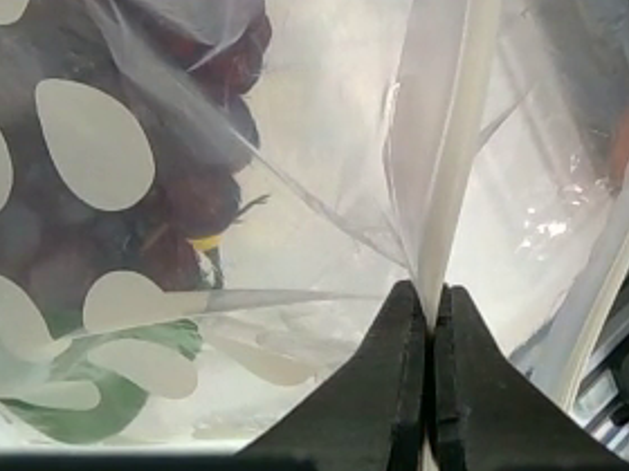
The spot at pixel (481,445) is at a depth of 3.1 inches.
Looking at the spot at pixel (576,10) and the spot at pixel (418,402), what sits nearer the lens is the spot at pixel (418,402).
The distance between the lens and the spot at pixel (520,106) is 17.1 inches.
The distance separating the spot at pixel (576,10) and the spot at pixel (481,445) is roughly 14.9 inches.
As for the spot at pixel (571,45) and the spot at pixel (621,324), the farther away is the spot at pixel (621,324).
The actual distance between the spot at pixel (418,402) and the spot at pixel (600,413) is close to 18.2 inches.
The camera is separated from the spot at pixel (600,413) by 20.4 inches.
